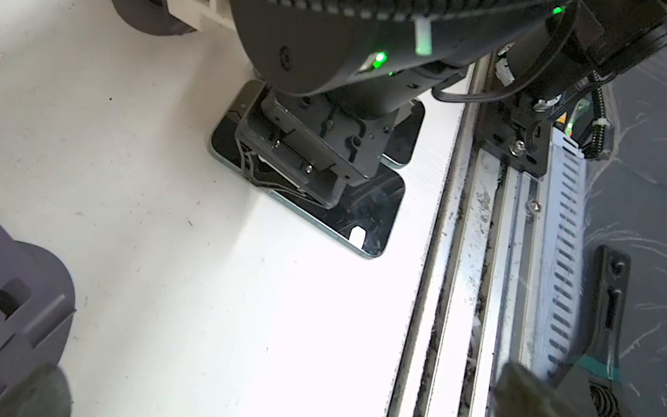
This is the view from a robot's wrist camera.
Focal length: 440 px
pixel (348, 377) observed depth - 29 cm.
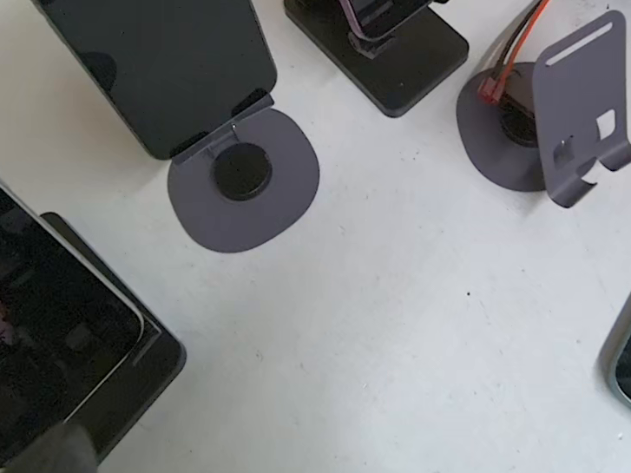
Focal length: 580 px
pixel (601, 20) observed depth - 25 cm.
